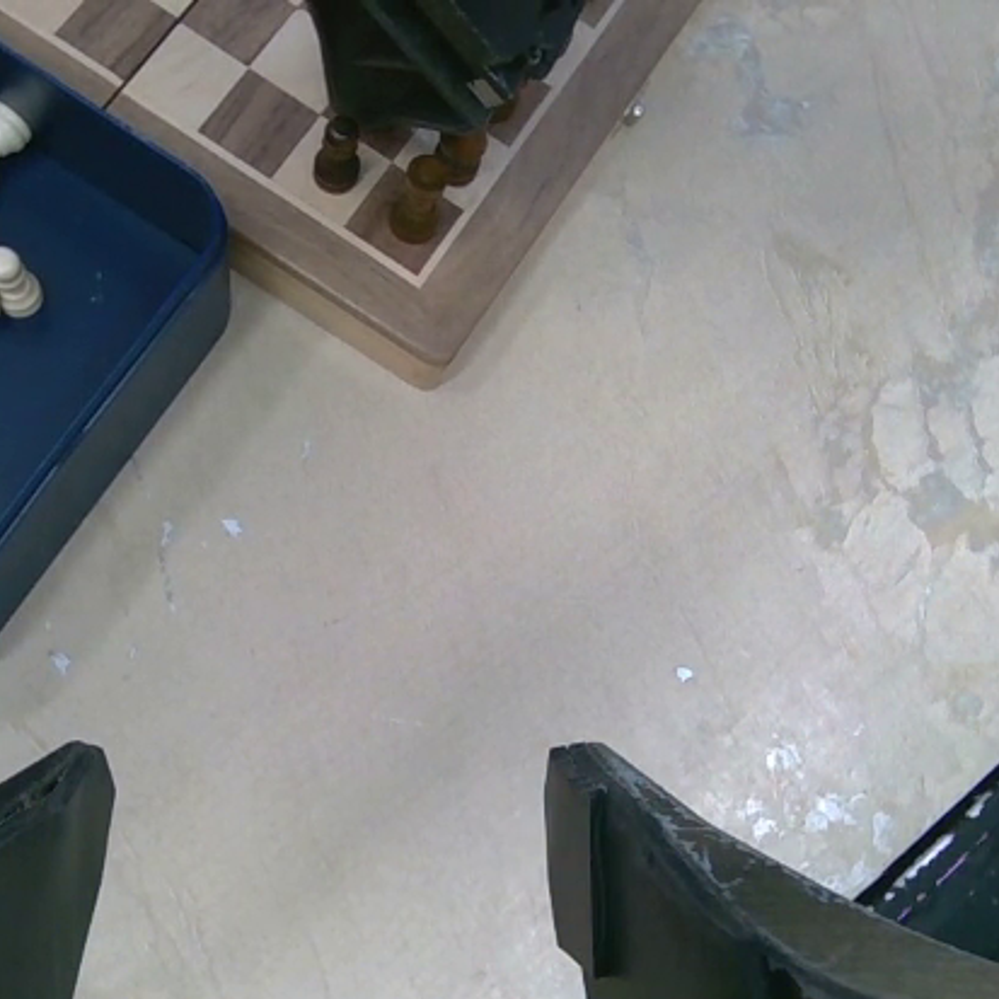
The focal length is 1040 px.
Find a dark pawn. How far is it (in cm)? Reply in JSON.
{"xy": [412, 216], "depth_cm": 34.6}
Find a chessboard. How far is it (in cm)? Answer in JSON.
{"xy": [197, 66], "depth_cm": 35.4}
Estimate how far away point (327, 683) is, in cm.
34.8
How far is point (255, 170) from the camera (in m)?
0.350
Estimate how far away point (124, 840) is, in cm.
33.0
